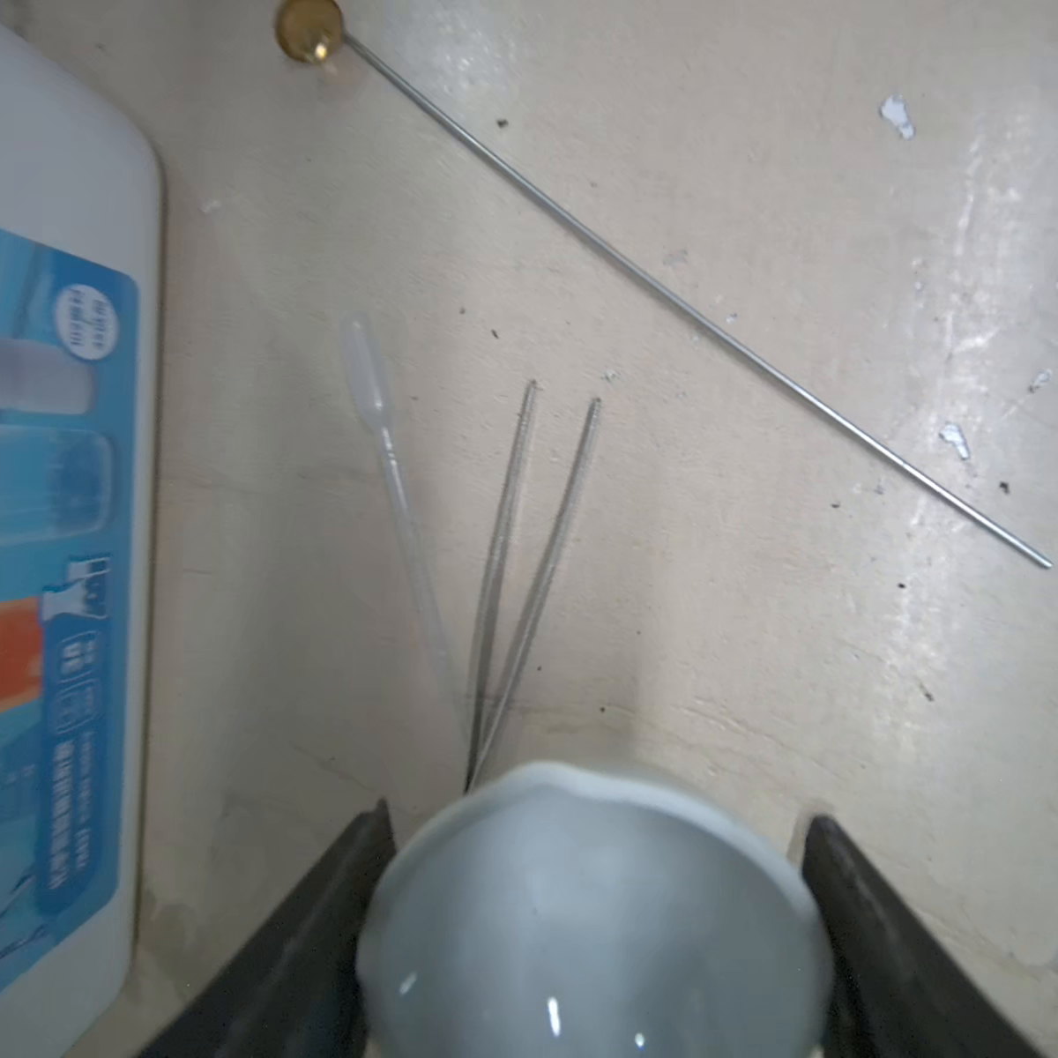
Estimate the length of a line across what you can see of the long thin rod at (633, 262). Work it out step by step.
True size: about 22.2 cm
Edges: (367, 62), (1006, 543)
Apparent size = sqrt((1006 - 367)^2 + (543 - 62)^2) = 800 px
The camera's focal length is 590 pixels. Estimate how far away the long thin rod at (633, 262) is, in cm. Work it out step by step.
Depth = focal length * true size / apparent size = 590 * 22.2 / 800 = 16.4 cm
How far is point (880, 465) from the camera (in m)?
0.161
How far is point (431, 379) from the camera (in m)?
0.179
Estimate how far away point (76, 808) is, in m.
0.174
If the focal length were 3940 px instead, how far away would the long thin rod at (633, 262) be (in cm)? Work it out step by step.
Depth = focal length * true size / apparent size = 3940 * 22.2 / 800 = 109.3 cm
